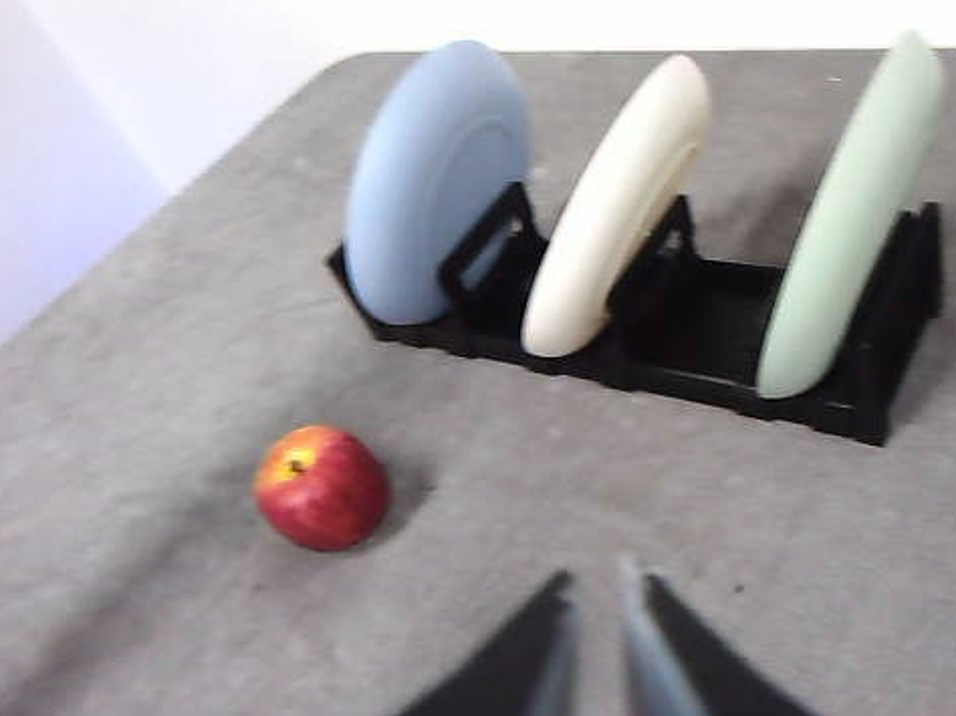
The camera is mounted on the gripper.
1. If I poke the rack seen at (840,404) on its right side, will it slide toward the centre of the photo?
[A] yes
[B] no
[A]
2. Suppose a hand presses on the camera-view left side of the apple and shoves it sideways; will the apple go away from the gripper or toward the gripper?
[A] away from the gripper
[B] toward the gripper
[B]
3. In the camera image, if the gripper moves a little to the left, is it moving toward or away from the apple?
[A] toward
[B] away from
[A]
